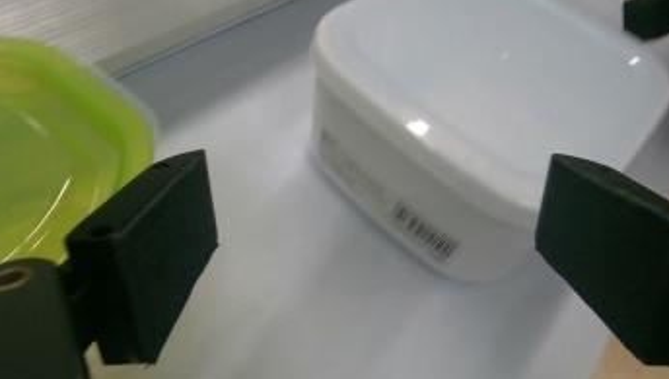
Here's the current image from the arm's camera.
How far away from the viewer does the green dish located at (24, 148) sit, in centimetres?
Answer:
18 centimetres
How far away from the viewer does pixel (325, 210) sit, in centimetres?
Answer:
18 centimetres
How far away from the viewer does pixel (298, 313) sit, in centimetres?
Answer:
16 centimetres
How far away from the viewer does pixel (415, 232) sit, in centimetres?
Answer:
17 centimetres
How far away from the viewer does pixel (341, 255) sit, in centimetres?
Answer:
17 centimetres
How far away from the viewer does pixel (261, 123) sit, in centimetres?
Answer:
21 centimetres
